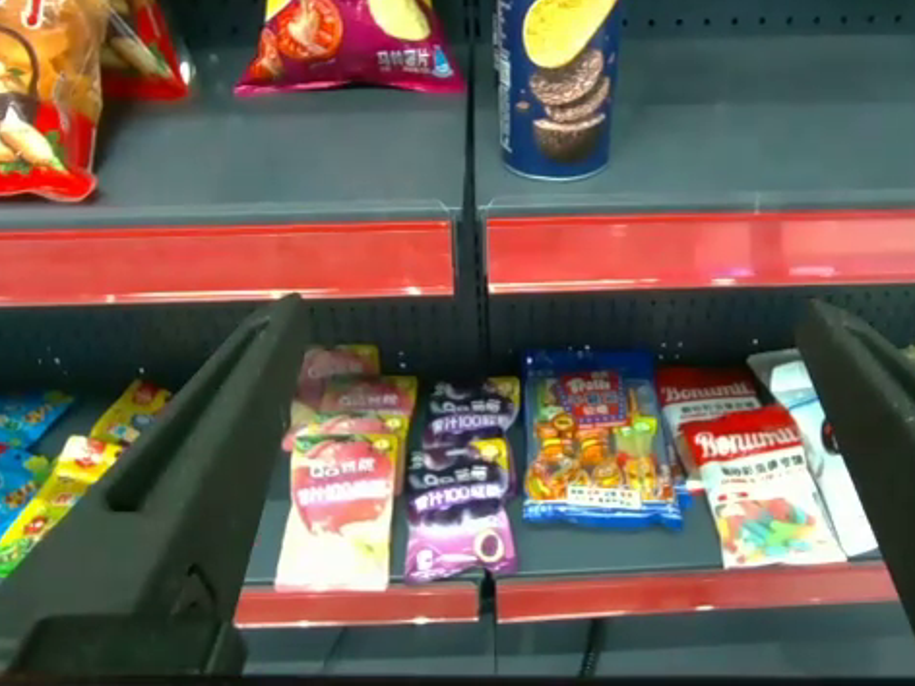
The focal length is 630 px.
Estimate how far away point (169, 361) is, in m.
0.772
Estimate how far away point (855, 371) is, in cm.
10.3
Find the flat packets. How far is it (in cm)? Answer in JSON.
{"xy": [598, 444], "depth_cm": 68.9}
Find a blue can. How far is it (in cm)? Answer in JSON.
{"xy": [555, 86], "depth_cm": 32.8}
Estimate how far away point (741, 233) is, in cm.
33.4
